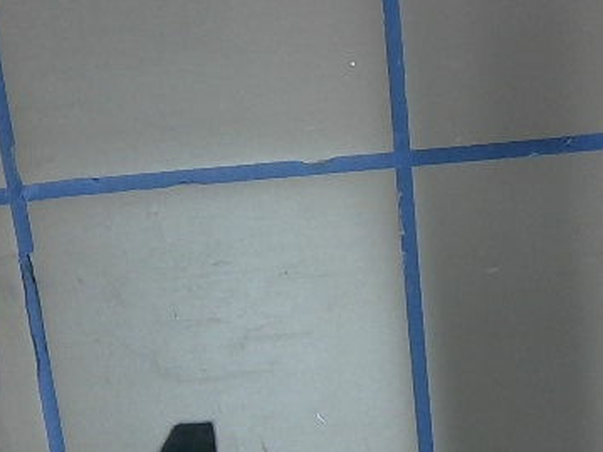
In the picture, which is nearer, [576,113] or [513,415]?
[576,113]

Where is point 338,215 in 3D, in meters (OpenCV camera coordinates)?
(0.023, -0.006, 0.484)

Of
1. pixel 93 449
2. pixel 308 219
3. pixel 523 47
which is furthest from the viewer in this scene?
pixel 93 449

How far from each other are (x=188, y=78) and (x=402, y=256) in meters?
0.167

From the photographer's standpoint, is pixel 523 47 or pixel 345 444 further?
pixel 345 444

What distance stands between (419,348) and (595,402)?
0.119m

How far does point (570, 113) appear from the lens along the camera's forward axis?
458 millimetres

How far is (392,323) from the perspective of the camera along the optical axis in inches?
19.27

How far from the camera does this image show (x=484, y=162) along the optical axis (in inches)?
18.42

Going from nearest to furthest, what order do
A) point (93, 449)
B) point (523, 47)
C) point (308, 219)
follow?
point (523, 47), point (308, 219), point (93, 449)

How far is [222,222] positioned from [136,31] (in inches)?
4.84

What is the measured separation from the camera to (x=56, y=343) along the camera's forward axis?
20.33 inches

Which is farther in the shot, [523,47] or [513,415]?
[513,415]

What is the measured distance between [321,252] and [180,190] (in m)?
0.094

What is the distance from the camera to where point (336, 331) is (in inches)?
19.46

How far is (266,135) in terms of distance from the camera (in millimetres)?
481

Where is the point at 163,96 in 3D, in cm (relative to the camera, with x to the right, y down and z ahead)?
(-8.1, -7.7, 48.5)

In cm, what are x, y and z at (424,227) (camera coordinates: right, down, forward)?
(7.5, 0.1, 47.8)

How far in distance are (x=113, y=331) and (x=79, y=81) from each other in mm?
155

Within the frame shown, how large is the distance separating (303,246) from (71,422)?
0.191 meters

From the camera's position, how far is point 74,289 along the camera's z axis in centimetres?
51.0

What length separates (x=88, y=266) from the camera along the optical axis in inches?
19.94

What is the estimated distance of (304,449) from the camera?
50.8cm
